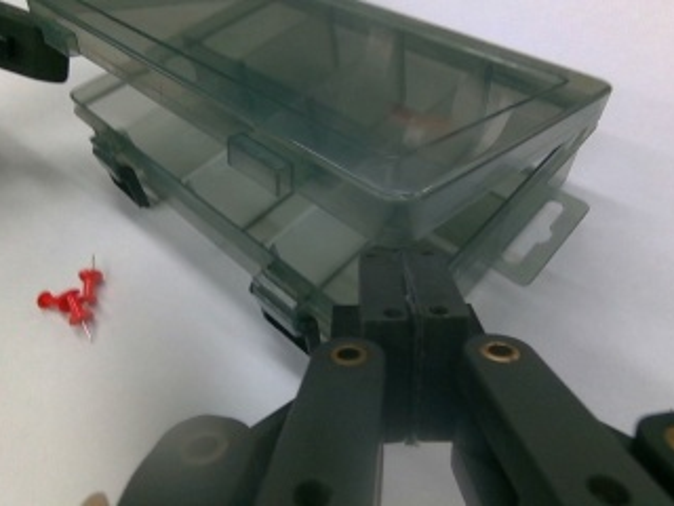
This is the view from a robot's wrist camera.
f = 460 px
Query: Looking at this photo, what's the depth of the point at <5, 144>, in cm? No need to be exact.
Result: 27
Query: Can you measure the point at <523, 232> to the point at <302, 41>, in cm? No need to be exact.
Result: 14
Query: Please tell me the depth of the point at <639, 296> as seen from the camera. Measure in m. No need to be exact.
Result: 0.16
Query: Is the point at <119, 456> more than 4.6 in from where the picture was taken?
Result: yep
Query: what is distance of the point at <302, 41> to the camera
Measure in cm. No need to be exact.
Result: 22
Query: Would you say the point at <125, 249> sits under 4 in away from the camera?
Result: nope
